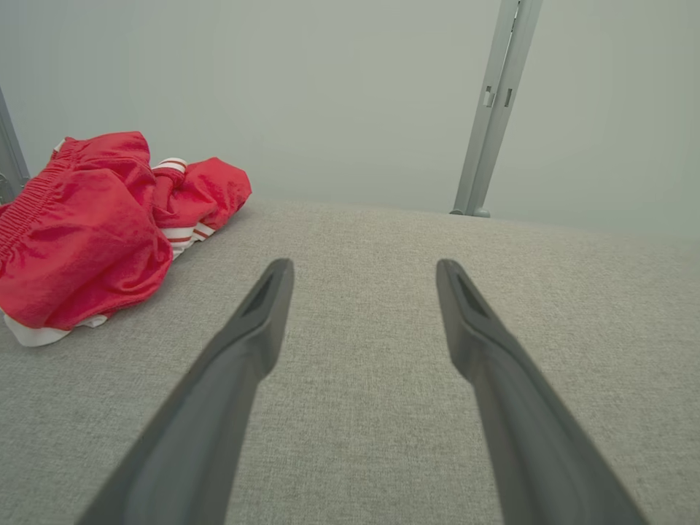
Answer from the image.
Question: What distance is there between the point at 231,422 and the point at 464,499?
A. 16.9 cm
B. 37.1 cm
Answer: A.

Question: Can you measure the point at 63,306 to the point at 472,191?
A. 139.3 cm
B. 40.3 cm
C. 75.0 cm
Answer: C.

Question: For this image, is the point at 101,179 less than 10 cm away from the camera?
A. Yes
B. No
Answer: B.

